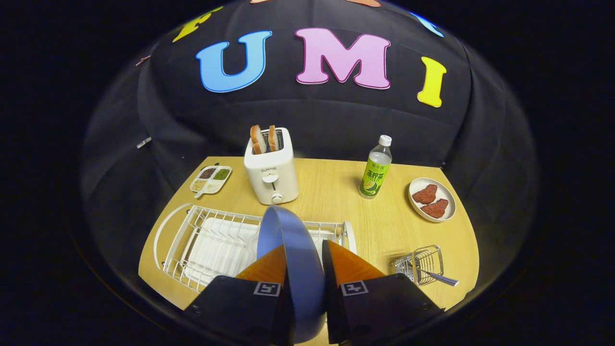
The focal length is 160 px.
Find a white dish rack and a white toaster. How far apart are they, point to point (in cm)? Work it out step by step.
White dish rack: at (212, 250), depth ≈ 29.2 cm
White toaster: at (270, 166), depth ≈ 32.6 cm
Offset across the image ≈ 28.0 cm
Depth offset = 32.6 - 29.2 = 3.4 cm
Distance = sqrt(offset across the image^2 + depth offset^2) = sqrt(28.0^2 + 3.4^2) = 28.2 cm
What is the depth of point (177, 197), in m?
0.434
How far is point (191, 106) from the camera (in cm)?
42.9
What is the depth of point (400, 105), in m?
0.480
